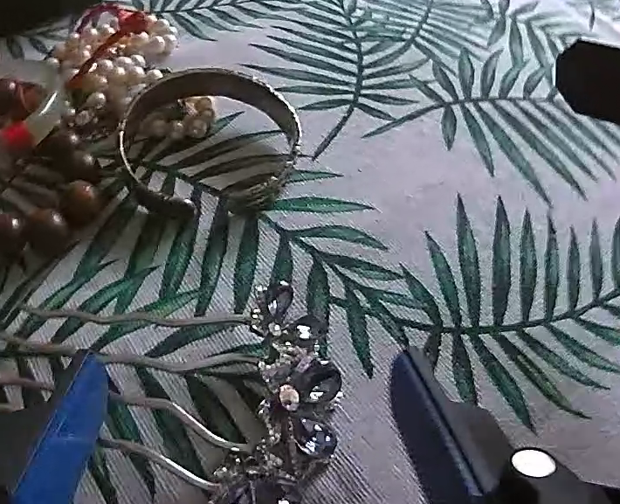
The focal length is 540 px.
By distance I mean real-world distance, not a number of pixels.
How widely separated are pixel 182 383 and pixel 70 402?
44mm

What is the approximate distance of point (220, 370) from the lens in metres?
0.14

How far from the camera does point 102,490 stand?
4.51 inches

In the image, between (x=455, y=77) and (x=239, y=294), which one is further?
(x=455, y=77)

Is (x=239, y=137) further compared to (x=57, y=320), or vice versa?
(x=239, y=137)

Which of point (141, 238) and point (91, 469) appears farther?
point (141, 238)

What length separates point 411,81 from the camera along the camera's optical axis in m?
0.22

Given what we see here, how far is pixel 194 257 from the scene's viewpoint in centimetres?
15.7

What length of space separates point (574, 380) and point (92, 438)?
0.13m

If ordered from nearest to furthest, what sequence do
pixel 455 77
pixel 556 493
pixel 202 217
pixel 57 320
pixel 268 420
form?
1. pixel 556 493
2. pixel 268 420
3. pixel 57 320
4. pixel 202 217
5. pixel 455 77

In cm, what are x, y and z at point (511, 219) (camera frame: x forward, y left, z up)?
(17.5, -6.9, 1.0)

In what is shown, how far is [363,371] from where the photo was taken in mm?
140

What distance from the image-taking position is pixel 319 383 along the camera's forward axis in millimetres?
127

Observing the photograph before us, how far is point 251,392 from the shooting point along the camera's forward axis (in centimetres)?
13.4

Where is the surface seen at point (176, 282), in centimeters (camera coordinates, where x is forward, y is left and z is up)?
(15.2, 3.8, -0.9)

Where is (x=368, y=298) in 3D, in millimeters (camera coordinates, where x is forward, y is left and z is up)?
(153, -17, -13)

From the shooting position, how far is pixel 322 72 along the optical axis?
0.21m

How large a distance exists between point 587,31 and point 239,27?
199 mm

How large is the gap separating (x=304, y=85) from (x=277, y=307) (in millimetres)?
110

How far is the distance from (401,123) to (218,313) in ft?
0.34

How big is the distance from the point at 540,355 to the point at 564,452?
1.18 inches

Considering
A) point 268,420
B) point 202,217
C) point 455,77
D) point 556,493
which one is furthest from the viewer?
point 455,77

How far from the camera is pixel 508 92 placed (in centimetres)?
21.8
